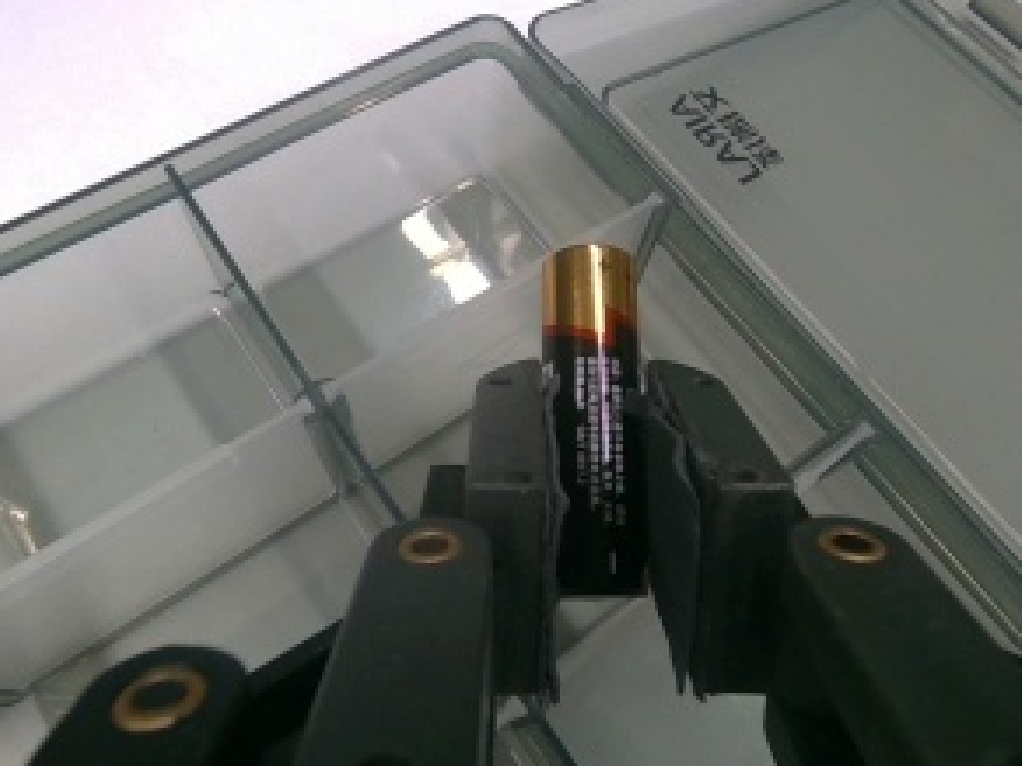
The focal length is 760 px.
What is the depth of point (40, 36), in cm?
18.1
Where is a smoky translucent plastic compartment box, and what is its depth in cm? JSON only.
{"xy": [127, 410], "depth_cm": 14.5}
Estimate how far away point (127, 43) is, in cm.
18.2
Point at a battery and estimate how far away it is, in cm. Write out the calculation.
Position in the image: (593, 379)
Opposite edges: (586, 245), (601, 591)
Apparent size = sqrt((601 - 586)^2 + (591 - 245)^2) = 346 px
Physical size: about 4.3 cm
Distance = focal length * physical size / apparent size = 760 * 4.3 / 346 = 9.4 cm
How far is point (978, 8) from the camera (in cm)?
20.2
